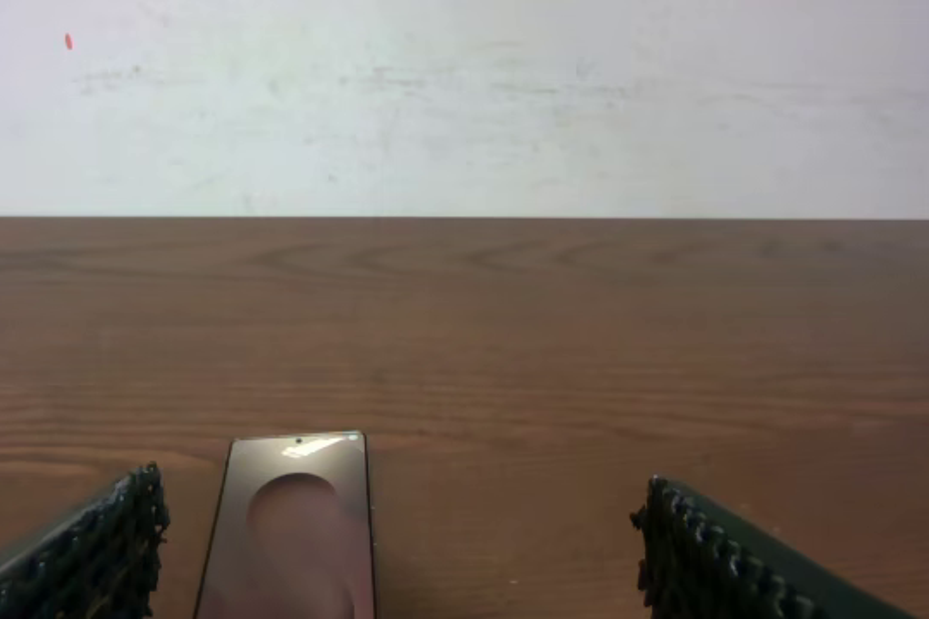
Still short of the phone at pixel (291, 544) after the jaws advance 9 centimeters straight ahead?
Yes
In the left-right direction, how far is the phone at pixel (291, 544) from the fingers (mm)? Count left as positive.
60
